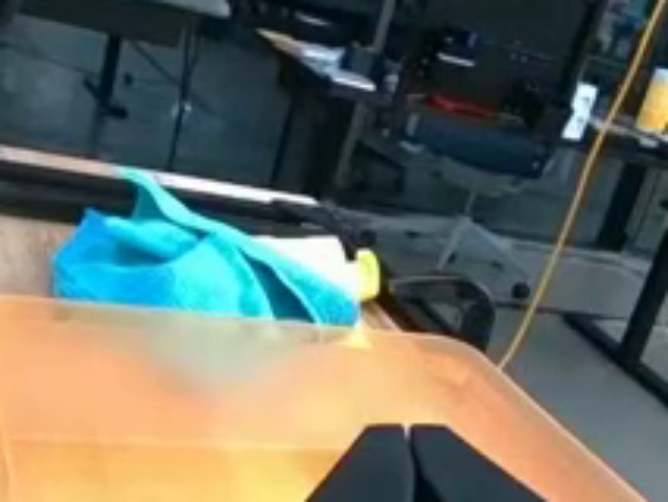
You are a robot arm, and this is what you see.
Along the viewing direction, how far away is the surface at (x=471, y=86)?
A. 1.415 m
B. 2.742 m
B. 2.742 m
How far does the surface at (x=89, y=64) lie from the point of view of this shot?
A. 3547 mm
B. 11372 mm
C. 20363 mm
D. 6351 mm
A. 3547 mm
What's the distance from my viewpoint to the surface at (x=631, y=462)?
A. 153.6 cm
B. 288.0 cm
B. 288.0 cm
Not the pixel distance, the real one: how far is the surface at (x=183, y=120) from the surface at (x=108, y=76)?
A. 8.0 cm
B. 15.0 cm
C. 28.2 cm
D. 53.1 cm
C. 28.2 cm
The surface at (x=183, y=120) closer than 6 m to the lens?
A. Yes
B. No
A. Yes
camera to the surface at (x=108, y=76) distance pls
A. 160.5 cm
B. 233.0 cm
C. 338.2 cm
C. 338.2 cm
